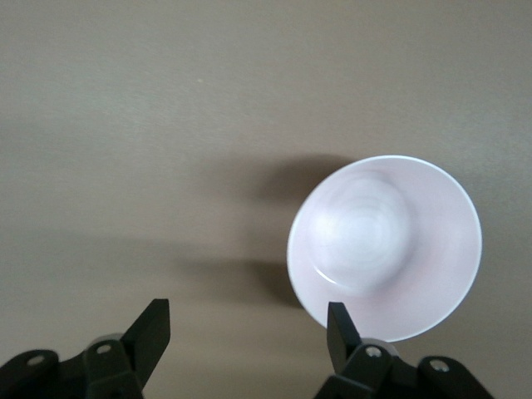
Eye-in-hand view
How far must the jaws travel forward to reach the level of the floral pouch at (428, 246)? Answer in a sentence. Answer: I can't spot any floral pouch.
Give a pixel on a pink bowl, and its distance along the optical axis in centimetres. Answer: (385, 247), 23.3 centimeters
